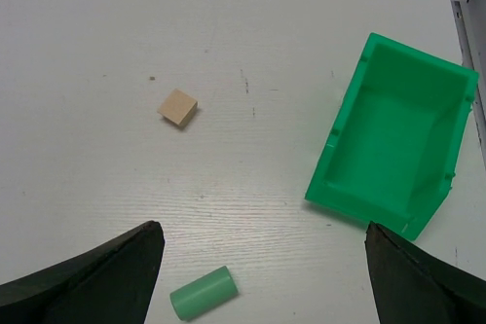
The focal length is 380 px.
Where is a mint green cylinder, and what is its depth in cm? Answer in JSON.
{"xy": [211, 290], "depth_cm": 36.2}
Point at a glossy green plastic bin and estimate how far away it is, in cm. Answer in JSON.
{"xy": [384, 171], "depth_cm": 43.3}
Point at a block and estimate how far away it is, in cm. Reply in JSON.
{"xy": [178, 108], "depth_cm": 42.1}
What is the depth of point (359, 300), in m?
0.39
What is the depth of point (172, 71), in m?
0.45
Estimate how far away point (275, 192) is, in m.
0.42
